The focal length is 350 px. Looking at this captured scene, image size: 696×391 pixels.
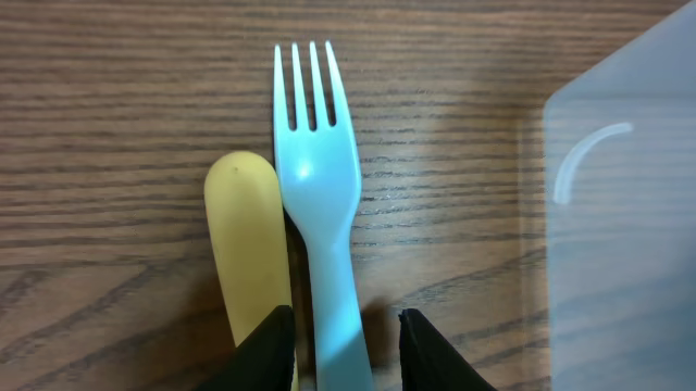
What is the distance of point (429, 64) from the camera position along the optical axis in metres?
0.120

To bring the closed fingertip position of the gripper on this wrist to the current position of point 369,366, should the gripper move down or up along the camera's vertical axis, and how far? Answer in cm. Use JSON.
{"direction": "down", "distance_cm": 1.7}

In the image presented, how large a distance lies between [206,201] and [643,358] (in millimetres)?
152

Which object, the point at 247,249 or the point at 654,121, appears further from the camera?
the point at 654,121

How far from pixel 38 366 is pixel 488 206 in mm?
145

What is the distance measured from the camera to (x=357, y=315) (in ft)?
0.341

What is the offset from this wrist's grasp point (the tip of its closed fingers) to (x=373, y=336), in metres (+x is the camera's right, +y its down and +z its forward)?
(0.009, 0.010, 0.015)

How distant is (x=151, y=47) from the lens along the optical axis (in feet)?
0.368

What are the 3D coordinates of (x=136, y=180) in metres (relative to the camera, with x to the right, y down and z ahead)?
(-0.065, -0.005, 0.108)

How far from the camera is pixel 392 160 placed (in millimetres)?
116

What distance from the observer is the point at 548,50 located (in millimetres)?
125

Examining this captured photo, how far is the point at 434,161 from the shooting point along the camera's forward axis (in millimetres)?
117

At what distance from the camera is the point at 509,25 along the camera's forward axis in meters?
0.125

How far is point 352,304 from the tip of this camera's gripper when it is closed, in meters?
0.009

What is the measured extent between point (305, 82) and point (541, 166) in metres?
0.085

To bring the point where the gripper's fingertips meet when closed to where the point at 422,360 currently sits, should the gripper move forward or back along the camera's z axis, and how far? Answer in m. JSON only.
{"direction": "back", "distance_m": 0.028}

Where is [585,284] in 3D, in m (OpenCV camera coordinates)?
(0.080, 0.030, 0.119)

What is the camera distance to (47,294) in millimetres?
103

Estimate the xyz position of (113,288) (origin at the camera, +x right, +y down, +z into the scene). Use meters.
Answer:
(-0.071, 0.028, 0.105)

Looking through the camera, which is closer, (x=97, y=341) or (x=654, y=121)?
(x=97, y=341)

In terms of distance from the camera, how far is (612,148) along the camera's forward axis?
0.123 meters

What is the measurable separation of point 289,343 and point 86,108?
0.095 meters

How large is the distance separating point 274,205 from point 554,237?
0.306 ft
